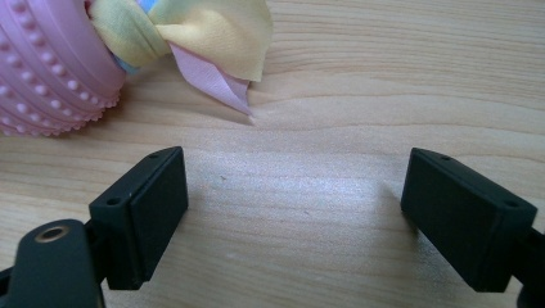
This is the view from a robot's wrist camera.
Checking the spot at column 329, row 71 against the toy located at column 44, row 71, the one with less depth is the toy located at column 44, row 71.
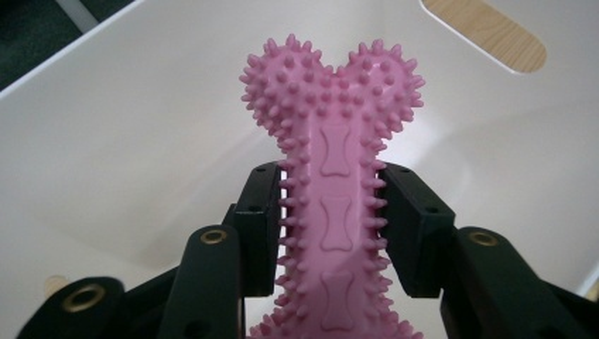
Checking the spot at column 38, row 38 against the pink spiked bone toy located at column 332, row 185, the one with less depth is the pink spiked bone toy located at column 332, row 185.
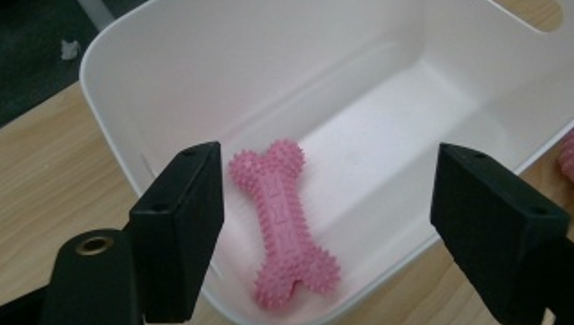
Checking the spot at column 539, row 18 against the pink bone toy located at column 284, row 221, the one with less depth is the pink bone toy located at column 284, row 221.
